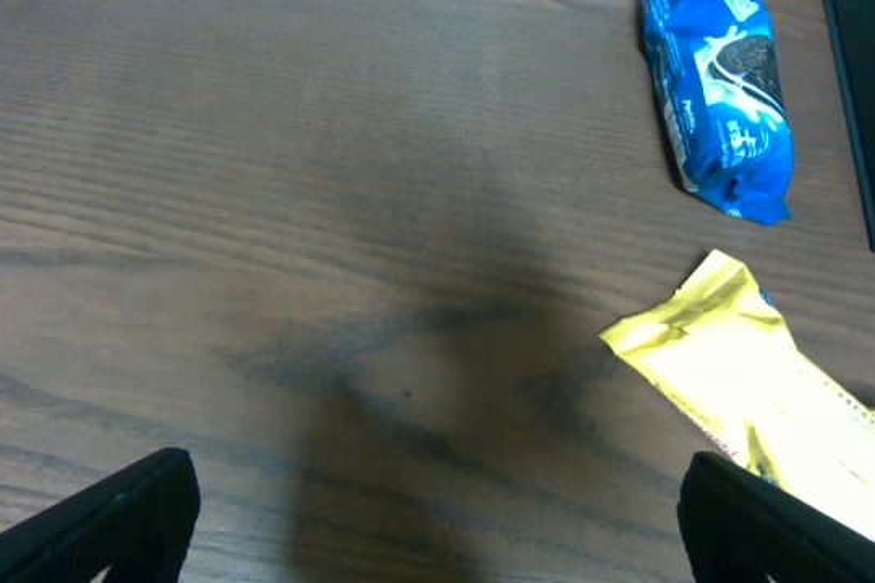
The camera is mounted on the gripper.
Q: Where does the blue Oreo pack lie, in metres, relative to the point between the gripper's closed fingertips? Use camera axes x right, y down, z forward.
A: (0.124, -0.150, 0.141)
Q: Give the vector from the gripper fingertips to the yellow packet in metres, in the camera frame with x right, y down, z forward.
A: (0.134, 0.019, 0.072)
